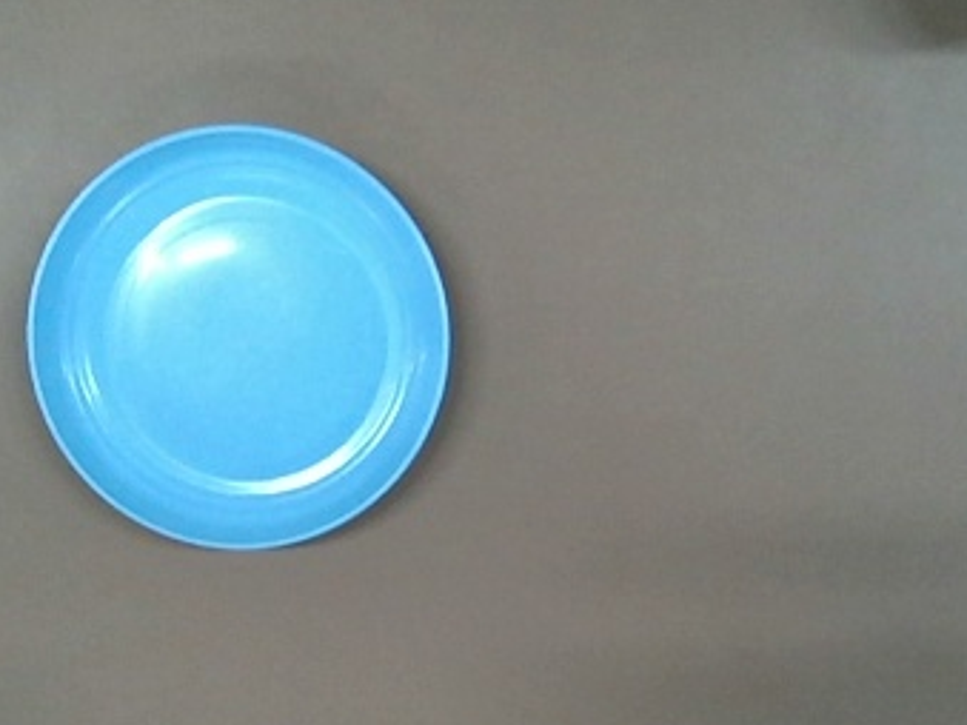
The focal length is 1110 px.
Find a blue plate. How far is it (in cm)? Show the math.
Position in the image: (238, 335)
Endpoints: (29, 336), (449, 336)
Apparent span = 449 - 29 = 420 px
Actual span ≈ 19.9 cm
Distance = focal length · actual span / apparent span = 1110 · 19.9 / 420 = 52.6 cm
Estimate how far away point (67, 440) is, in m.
0.527
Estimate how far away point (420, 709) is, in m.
0.560
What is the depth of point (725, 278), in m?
0.532
